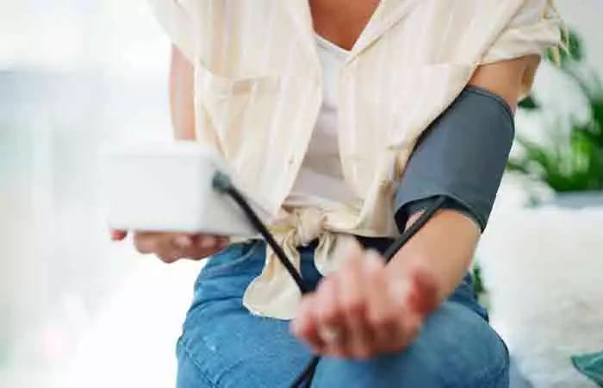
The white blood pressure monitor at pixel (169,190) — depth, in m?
1.246 m
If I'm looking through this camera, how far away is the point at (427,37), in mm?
1513 mm
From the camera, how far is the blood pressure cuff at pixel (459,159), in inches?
55.6 in
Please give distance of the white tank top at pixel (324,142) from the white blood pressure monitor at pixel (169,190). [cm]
35.5 cm
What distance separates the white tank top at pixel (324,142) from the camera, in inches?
61.8 in
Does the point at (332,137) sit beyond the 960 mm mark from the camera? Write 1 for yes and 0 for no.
1
